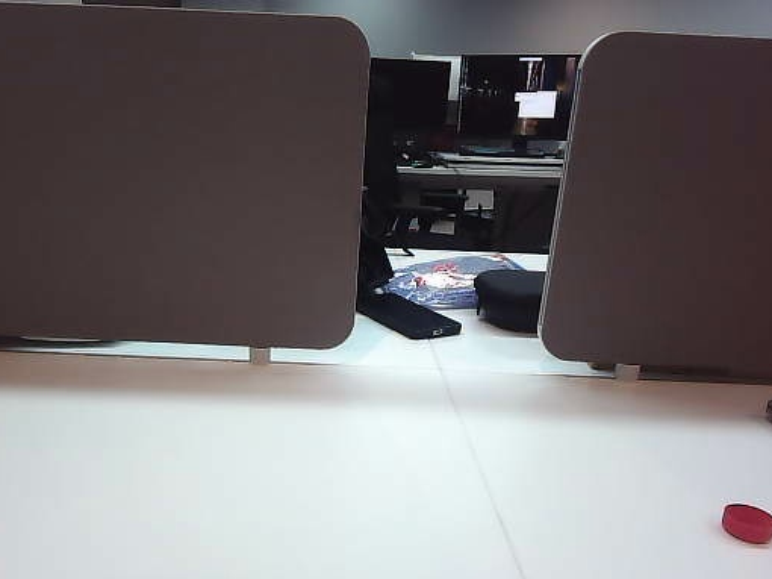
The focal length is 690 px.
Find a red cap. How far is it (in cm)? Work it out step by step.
Pixel: (748, 525)
Edge pixels: (744, 541), (753, 505)
Apparent size = sqrt((753 - 744)^2 + (541 - 505)^2) = 37 px
True size ≈ 2.6 cm
Distance = focal length * true size / apparent size = 690 * 2.6 / 37 = 48.5 cm
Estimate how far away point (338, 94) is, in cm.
62.2
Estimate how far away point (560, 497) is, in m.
0.508
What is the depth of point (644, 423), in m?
0.639
